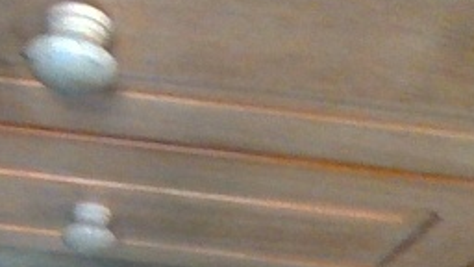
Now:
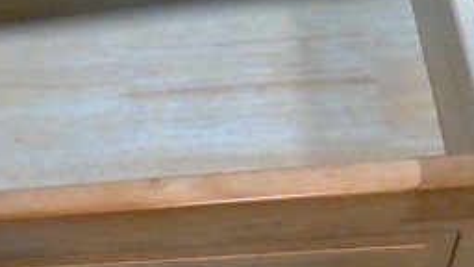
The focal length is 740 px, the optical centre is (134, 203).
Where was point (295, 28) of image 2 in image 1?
hidden
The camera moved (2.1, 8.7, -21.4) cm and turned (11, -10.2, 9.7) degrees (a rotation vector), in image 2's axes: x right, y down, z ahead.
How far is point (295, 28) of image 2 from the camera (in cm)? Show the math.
Same point in image 1: hidden, so can't triangulate
Depth ≈ 44.7 cm
